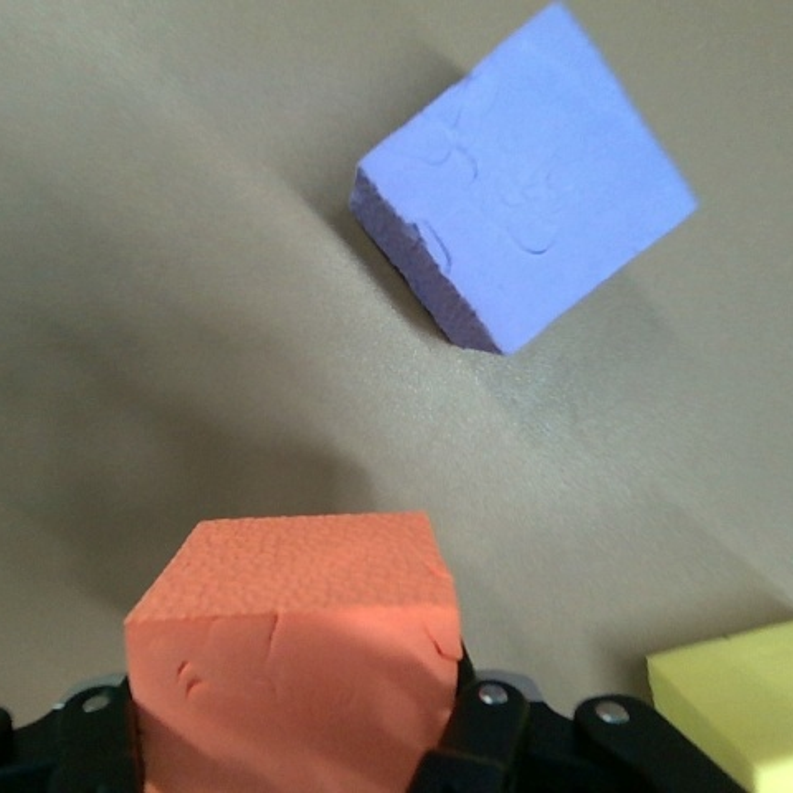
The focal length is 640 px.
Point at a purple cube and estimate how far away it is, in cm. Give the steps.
Pixel: (522, 174)
Endpoints: (444, 92), (595, 286)
Apparent span = sqrt((595 - 444)^2 + (286 - 92)^2) = 246 px
Real span ≈ 5.7 cm
Distance from the camera = focal length * real span / apparent span = 640 * 5.7 / 246 = 14.8 cm
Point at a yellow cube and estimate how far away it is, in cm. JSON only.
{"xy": [780, 712], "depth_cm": 18.5}
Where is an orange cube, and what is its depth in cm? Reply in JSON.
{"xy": [293, 638], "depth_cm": 10.8}
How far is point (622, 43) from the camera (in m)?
0.200
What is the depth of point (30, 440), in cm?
20.5
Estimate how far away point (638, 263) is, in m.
0.208
